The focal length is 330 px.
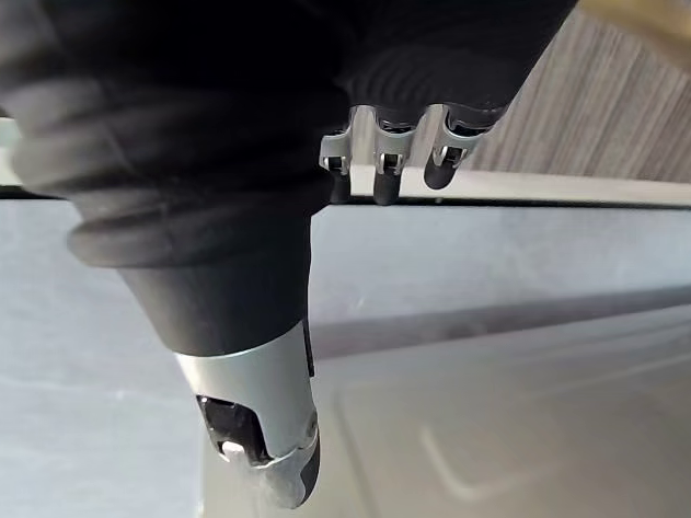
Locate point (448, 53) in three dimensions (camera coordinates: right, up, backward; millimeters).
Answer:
(20, 40, -66)

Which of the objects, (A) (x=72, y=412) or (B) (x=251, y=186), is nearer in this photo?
(B) (x=251, y=186)

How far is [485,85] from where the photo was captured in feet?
0.25

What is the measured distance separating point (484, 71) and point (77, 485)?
1.465 feet

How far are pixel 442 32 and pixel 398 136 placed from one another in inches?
3.10

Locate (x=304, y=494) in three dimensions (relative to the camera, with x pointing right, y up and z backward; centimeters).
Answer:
(-1.0, -5.8, -7.9)

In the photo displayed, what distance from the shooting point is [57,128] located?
4.0 centimetres

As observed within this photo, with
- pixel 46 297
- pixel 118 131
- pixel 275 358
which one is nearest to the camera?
pixel 118 131

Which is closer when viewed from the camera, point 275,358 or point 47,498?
point 275,358

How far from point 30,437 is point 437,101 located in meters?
0.38

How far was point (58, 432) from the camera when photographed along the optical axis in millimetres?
260

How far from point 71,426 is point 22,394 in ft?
0.16

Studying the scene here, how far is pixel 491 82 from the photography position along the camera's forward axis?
0.07 m

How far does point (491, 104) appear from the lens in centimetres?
8.3

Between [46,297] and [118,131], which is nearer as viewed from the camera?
[118,131]

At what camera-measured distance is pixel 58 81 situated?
0.04m

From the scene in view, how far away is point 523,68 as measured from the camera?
2.87 inches

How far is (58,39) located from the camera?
0.115 feet

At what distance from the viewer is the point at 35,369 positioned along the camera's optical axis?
0.23 metres

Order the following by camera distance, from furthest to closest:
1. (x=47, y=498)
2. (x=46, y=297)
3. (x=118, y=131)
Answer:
(x=47, y=498), (x=46, y=297), (x=118, y=131)

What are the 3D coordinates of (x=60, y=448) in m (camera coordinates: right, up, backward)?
(-0.245, -0.163, -0.270)

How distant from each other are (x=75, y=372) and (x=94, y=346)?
31 millimetres
